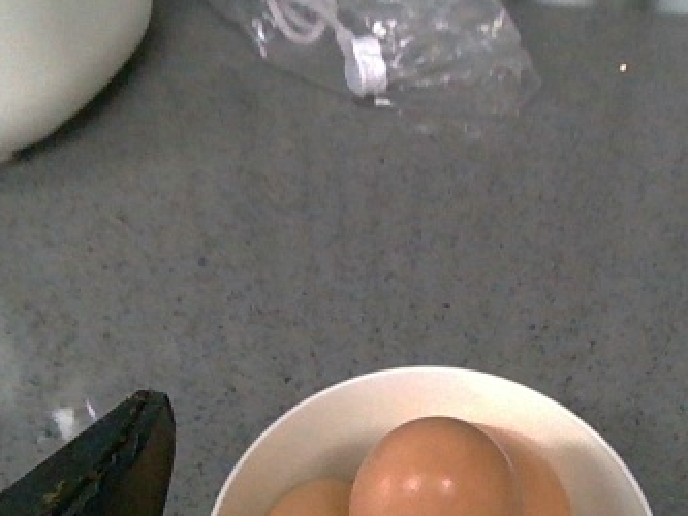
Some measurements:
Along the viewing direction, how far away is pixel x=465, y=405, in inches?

9.9 inches

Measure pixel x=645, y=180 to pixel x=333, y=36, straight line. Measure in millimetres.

198 millimetres

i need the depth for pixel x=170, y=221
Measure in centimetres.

39.3 centimetres

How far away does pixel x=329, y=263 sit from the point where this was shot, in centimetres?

36.8 centimetres

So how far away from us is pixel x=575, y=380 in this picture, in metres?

0.311 metres

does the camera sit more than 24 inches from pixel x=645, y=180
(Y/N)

N

